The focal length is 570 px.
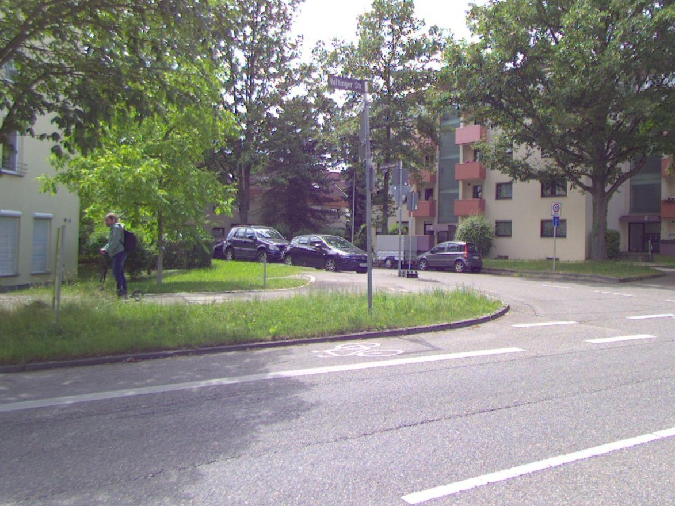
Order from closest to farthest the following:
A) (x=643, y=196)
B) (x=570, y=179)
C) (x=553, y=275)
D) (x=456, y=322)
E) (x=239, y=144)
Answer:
(x=456, y=322)
(x=553, y=275)
(x=570, y=179)
(x=239, y=144)
(x=643, y=196)

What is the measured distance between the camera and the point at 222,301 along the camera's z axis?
9986 millimetres

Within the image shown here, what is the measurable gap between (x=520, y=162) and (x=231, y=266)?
19.6 m

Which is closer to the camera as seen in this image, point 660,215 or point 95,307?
point 95,307

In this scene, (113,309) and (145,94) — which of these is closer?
(113,309)

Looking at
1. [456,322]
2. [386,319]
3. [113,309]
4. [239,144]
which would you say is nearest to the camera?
[113,309]

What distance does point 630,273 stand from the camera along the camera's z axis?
23051 millimetres

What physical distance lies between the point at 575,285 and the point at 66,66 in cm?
1523

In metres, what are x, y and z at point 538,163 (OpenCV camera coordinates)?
(14.17, -6.08, 39.13)

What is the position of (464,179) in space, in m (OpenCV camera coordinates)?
(10.11, -5.66, 44.61)

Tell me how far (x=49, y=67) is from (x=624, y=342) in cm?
929

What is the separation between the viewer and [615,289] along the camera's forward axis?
16.5 m

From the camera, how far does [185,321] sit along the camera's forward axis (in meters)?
8.56

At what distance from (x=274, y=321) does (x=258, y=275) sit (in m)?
7.27

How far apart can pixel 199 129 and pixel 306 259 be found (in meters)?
8.82

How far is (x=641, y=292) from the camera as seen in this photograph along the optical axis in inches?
616

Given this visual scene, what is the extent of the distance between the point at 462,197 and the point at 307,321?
118 ft

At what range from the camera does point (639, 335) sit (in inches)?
355

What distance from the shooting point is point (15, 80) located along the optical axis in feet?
27.0

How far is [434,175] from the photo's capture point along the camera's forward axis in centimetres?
4630

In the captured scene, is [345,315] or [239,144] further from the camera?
[239,144]

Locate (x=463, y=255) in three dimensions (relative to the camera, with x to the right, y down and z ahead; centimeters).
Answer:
(623, 12, 2776)

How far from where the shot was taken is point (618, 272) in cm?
2217
